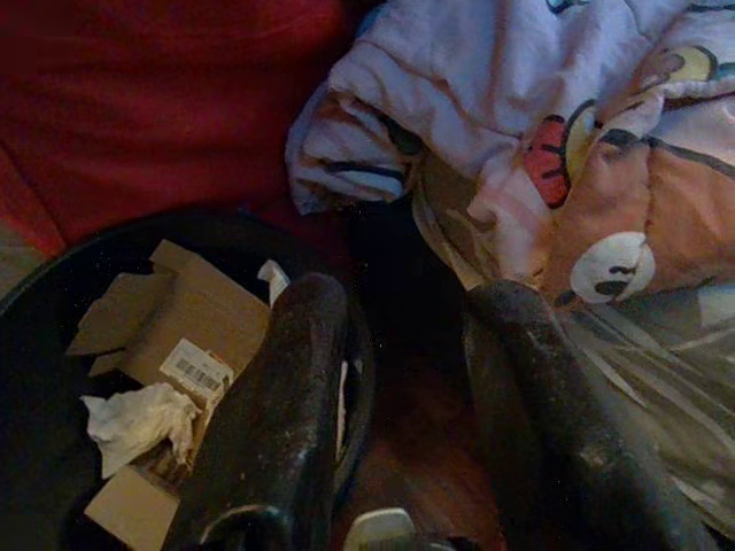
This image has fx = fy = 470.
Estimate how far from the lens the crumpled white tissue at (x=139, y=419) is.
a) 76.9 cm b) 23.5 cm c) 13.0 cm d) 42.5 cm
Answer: d) 42.5 cm
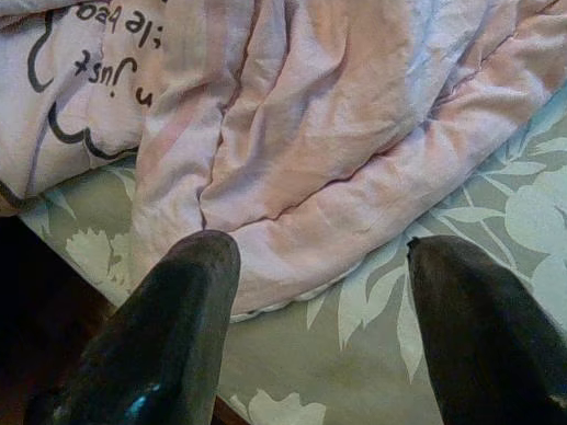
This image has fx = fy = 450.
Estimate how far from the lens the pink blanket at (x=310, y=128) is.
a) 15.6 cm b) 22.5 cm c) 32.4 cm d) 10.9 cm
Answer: b) 22.5 cm
